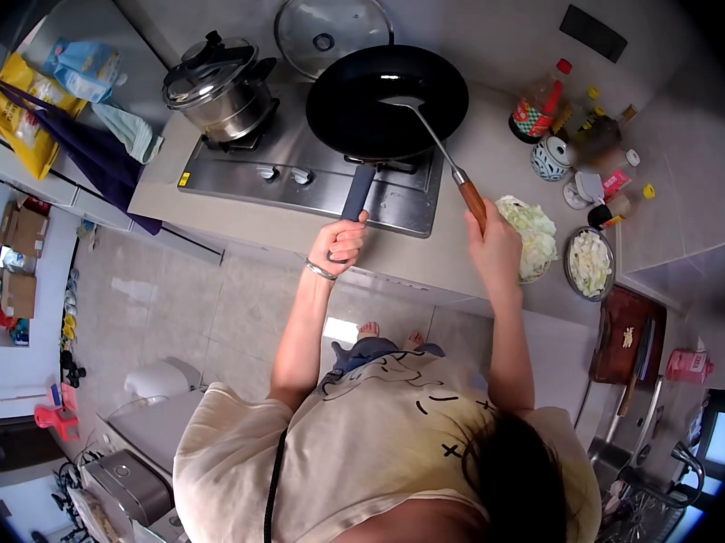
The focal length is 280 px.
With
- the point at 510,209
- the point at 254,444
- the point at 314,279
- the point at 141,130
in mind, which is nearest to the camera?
the point at 254,444

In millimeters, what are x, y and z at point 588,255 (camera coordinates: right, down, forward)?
(537, -38, 496)

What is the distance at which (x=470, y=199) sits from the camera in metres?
0.36

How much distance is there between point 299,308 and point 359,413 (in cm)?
21.5

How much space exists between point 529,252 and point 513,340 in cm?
27.2

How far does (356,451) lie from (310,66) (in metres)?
0.94

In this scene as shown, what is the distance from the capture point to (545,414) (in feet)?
0.82

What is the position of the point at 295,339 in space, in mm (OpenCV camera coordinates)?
(-101, 102, 403)

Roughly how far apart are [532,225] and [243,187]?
844mm

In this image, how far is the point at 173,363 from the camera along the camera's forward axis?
1418 millimetres

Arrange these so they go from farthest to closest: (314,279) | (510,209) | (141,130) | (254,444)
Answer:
(141,130), (510,209), (314,279), (254,444)

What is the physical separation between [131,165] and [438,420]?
43.33 inches

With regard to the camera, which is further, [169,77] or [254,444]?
[169,77]

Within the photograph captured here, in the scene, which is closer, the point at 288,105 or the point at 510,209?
the point at 510,209

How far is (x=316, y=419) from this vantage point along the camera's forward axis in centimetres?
24.7

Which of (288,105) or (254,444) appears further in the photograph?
(288,105)

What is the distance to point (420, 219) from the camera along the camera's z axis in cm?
60.0

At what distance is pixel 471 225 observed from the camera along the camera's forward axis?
0.35m

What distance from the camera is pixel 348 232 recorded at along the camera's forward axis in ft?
1.32

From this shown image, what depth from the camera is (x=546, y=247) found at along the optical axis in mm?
524

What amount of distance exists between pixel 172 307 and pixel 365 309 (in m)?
1.28

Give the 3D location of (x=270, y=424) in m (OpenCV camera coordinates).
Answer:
(-0.096, 0.162, 0.250)

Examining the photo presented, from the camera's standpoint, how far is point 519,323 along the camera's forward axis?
0.32 metres
